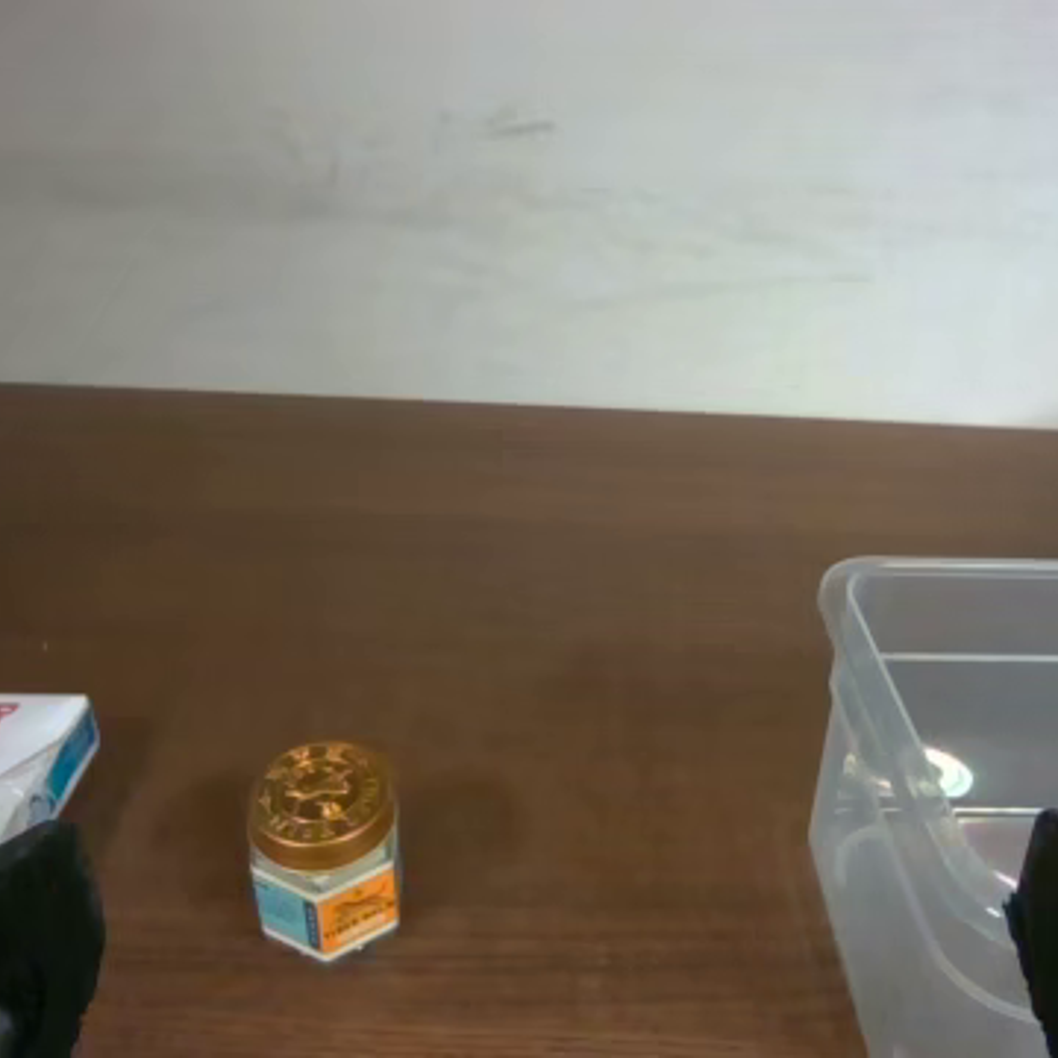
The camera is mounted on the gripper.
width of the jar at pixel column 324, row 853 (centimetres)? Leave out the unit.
3.8
